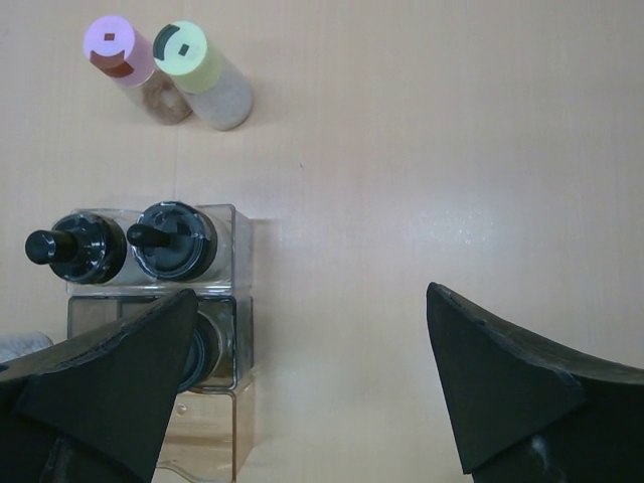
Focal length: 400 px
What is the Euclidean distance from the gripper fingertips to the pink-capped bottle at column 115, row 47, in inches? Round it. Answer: 12 inches.
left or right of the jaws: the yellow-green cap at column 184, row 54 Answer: Left.
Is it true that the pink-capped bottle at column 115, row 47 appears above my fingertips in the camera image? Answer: Yes.
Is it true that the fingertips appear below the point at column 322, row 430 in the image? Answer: No.
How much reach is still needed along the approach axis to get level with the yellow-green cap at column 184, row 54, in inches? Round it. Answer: 9 inches.
